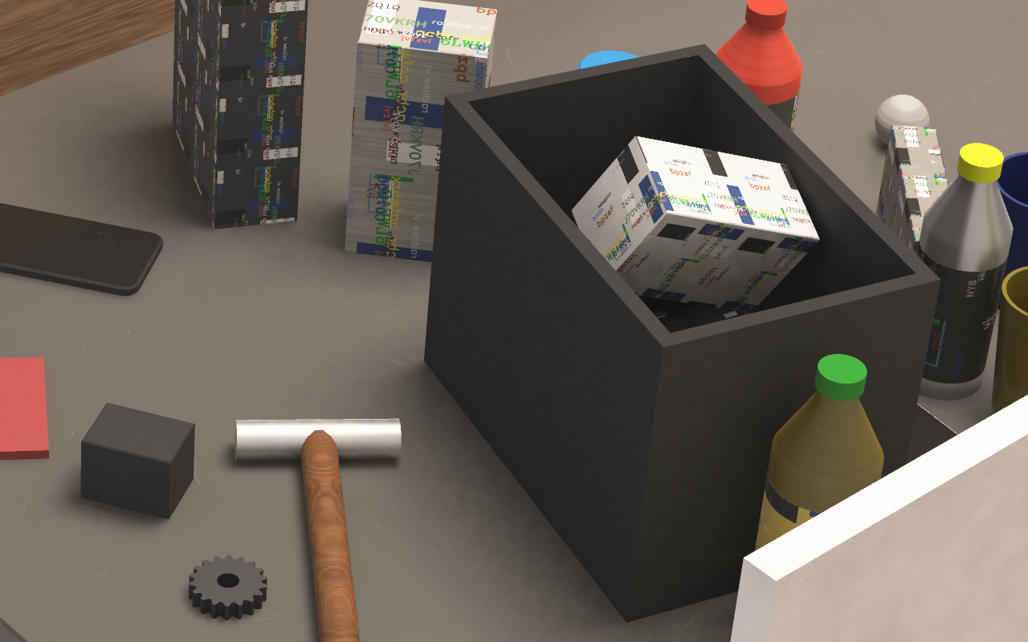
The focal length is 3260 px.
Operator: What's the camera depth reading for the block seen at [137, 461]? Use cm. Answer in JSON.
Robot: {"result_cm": 212}
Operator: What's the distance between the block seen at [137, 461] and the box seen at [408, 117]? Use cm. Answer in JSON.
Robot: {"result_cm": 36}
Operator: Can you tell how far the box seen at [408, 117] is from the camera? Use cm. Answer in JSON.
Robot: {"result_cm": 233}
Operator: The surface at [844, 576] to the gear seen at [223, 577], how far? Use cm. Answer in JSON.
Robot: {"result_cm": 69}
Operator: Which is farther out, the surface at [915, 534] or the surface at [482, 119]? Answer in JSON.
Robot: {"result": "surface at [482, 119]"}
